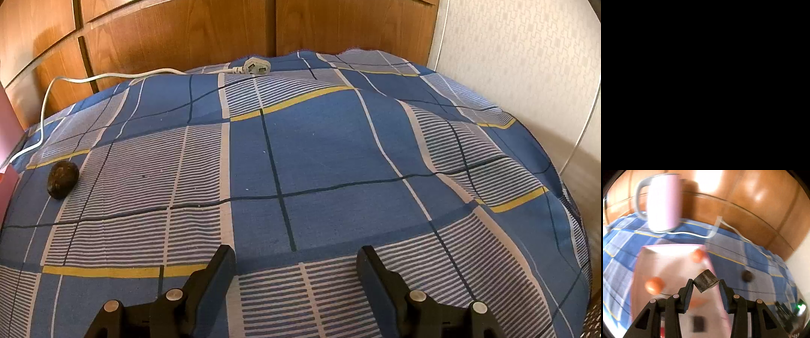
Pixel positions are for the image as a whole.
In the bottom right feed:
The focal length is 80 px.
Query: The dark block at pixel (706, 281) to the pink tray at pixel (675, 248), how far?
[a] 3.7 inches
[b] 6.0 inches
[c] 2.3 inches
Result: b
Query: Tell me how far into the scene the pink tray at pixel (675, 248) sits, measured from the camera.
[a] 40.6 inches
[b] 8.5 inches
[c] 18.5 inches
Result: b
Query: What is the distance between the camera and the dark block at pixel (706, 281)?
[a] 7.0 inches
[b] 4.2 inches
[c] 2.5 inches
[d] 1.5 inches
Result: b
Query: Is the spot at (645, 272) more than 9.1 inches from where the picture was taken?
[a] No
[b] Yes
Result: a
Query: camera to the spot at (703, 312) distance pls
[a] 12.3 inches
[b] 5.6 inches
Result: b
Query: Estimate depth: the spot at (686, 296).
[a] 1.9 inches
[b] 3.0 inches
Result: b
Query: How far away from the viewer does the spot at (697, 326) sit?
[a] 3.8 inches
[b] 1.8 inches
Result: a
